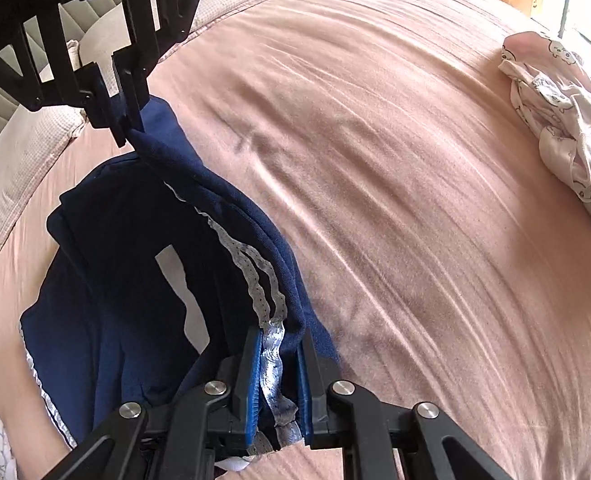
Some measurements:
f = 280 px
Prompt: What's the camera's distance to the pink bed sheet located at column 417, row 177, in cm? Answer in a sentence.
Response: The camera sees the pink bed sheet located at column 417, row 177 at a depth of 16.8 cm.

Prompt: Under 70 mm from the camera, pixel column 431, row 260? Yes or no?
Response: No.

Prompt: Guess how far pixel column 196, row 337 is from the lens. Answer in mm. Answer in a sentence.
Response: The camera sees pixel column 196, row 337 at a depth of 159 mm.

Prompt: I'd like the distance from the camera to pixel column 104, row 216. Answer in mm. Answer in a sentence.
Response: Seen from the camera, pixel column 104, row 216 lies at a depth of 201 mm.

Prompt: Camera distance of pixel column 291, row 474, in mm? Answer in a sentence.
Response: From the viewpoint of this photo, pixel column 291, row 474 is 122 mm away.

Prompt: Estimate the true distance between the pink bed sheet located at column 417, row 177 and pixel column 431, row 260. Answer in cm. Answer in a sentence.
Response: The actual distance between the pink bed sheet located at column 417, row 177 and pixel column 431, row 260 is close to 5.6 cm.

